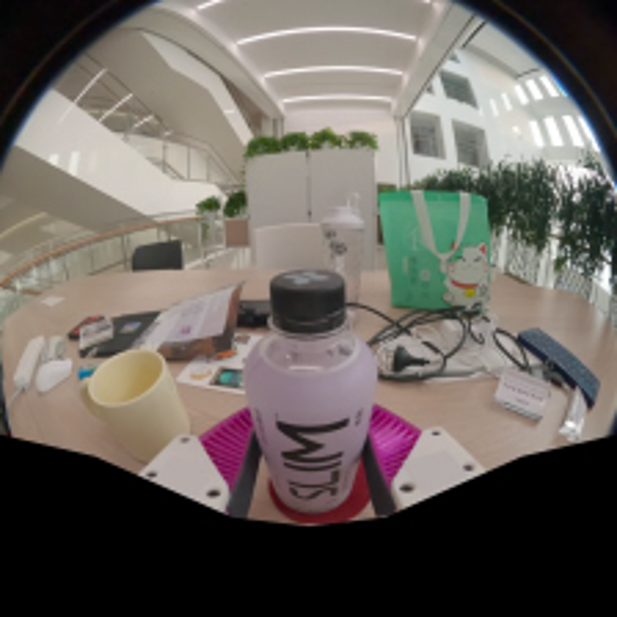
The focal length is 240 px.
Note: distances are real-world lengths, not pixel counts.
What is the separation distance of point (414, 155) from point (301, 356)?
23.157 ft

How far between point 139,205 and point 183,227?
1.370m

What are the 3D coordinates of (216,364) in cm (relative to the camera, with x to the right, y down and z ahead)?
(-13.9, 8.6, 33.2)

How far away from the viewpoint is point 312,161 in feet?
8.091

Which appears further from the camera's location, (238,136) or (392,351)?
(238,136)

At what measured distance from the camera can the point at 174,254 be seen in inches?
54.30

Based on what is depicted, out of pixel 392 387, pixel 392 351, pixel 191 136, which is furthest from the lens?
pixel 191 136

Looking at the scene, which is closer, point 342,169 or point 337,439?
point 337,439

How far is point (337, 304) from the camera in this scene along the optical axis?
0.267 ft

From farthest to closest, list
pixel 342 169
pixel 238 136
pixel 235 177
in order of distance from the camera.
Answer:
pixel 235 177 > pixel 238 136 > pixel 342 169

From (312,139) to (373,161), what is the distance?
80.4 centimetres

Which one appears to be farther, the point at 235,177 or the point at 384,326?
the point at 235,177

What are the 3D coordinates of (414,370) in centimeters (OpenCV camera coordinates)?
(14.4, 8.7, 30.2)

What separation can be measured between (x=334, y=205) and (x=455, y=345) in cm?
262.3

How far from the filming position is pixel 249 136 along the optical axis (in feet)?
17.565

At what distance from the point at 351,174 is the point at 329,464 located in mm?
2912

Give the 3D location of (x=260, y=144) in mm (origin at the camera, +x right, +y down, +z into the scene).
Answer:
(-624, -2040, 2468)

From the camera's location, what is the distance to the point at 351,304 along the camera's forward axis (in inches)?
19.95

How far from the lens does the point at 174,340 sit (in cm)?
37.4

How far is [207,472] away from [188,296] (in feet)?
2.103

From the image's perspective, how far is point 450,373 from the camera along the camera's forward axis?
11.28 inches

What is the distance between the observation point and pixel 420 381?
284 millimetres

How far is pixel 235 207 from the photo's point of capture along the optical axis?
2.985 metres
